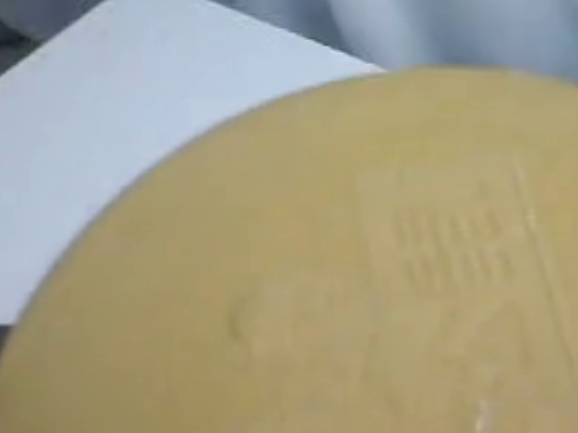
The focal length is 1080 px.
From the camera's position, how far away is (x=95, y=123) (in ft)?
2.926

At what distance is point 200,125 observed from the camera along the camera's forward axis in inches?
33.55

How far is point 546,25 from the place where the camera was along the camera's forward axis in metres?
0.774

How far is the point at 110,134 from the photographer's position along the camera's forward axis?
877mm

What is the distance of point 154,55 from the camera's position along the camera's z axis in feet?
3.070

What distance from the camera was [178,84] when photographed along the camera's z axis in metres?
0.898

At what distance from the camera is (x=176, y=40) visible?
94.3cm

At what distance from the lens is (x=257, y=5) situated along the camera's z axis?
959 mm

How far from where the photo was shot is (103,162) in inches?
33.65
